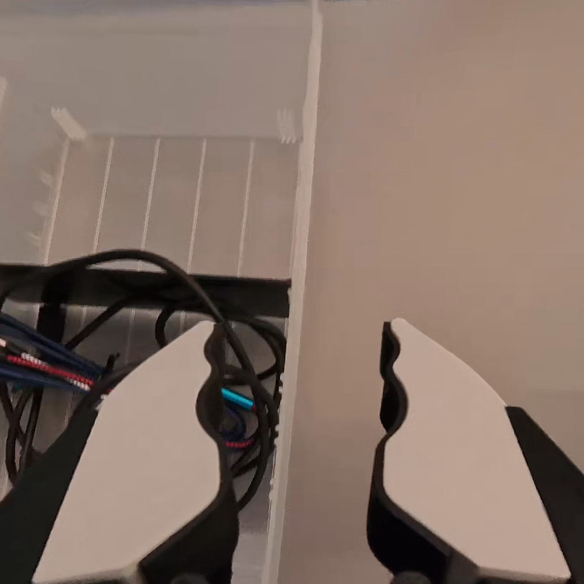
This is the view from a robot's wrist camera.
Relative to the camera, the surface at (197, 192) is deeper than the surface at (93, 461) by 9.3 inches.
Of the pair the surface at (350, 331) and the surface at (289, 354), the one farther out is the surface at (350, 331).
The real-world distance between the surface at (197, 192) and the surface at (93, 461) is approximately 10.1 inches.
The photo places the surface at (453, 359) at a depth of 4.2 inches.
The estimated distance from the surface at (313, 107) to the surface at (537, 266) is 6.8 inches.
The distance from the camera to the surface at (537, 266) comes out to 10.6 inches.
